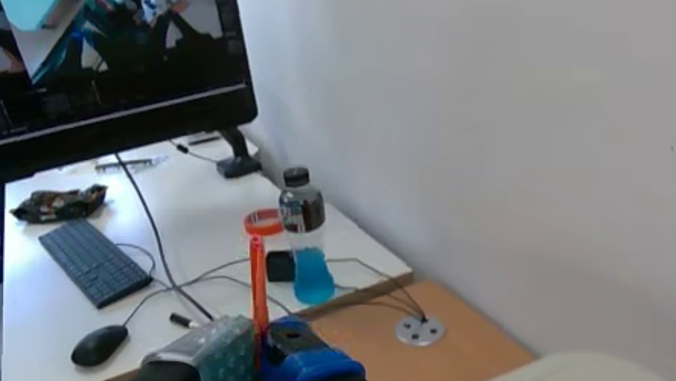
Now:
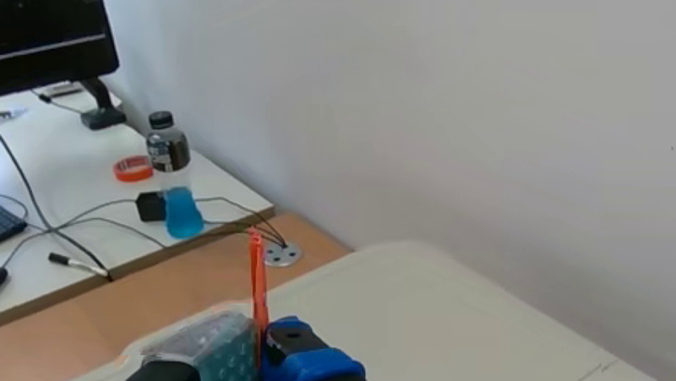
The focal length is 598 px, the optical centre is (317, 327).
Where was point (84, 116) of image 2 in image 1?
[219, 165]
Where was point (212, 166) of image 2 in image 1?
[348, 224]
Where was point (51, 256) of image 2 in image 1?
[172, 317]
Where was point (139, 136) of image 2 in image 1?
[273, 187]
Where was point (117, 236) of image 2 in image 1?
[242, 298]
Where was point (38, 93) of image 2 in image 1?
[176, 143]
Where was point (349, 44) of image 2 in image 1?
[522, 95]
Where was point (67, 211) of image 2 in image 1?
[194, 266]
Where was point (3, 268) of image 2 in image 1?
[124, 327]
